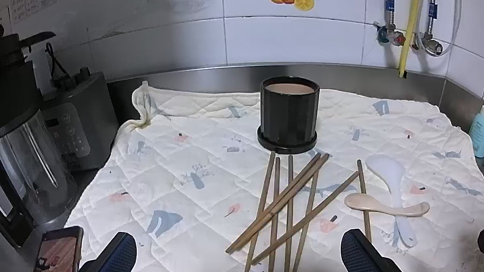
Which one's further back, the black round holder located at (288, 98) or the beige spoon located at (355, 201)?
A) the black round holder
B) the beige spoon
A) the black round holder
What would you say the width of the black round holder located at (288, 98) is?
A) 0.029 m
B) 0.096 m
C) 0.053 m
D) 0.175 m
B) 0.096 m
